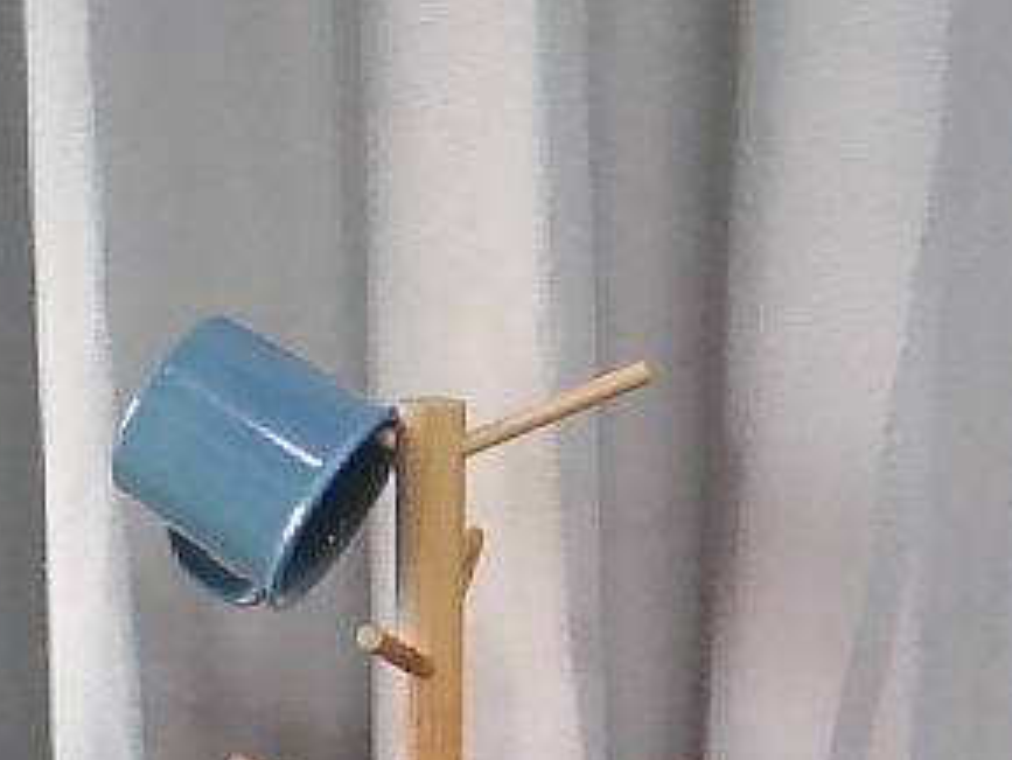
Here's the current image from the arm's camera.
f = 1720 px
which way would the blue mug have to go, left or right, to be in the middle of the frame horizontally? right
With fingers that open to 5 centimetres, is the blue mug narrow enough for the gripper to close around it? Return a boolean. false
